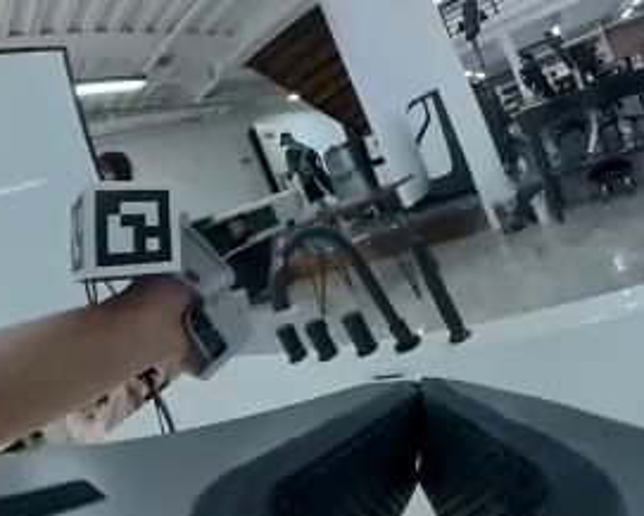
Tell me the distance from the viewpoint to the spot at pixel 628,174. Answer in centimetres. 191.4 centimetres
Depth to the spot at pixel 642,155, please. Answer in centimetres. 195.4 centimetres
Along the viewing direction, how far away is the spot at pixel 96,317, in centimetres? 25.4 centimetres
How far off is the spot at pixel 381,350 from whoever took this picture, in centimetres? 72.1 centimetres
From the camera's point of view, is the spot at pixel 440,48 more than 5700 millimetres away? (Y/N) N
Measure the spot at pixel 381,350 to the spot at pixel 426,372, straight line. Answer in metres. 0.111 metres
